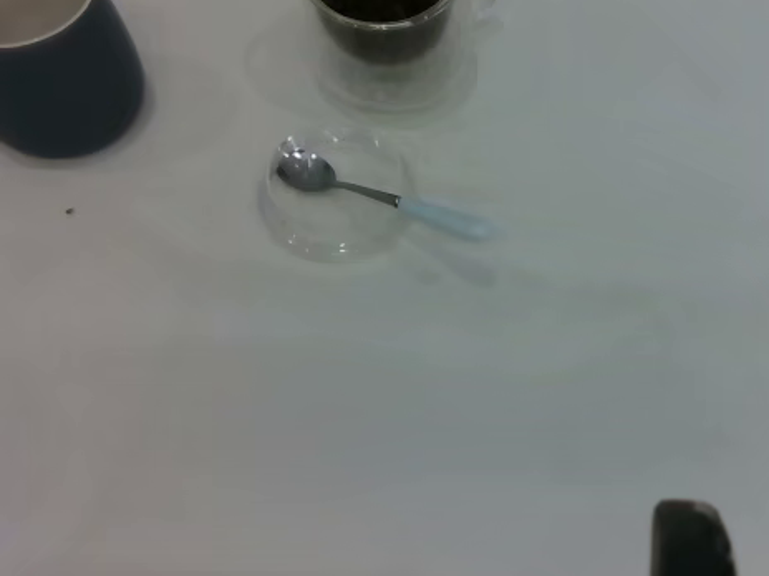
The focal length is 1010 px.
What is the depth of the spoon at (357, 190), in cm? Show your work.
Real size ≈ 12.5 cm
Endpoints: (280, 158), (479, 241)
Size in the image = √((479 - 280)² + (241 - 158)²) = 216 px
Depth = focal length × real size / size in the image = 1010 × 12.5 / 216 = 58.4 cm
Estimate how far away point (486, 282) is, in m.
0.544
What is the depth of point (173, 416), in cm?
49.5
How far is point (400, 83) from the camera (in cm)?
59.6
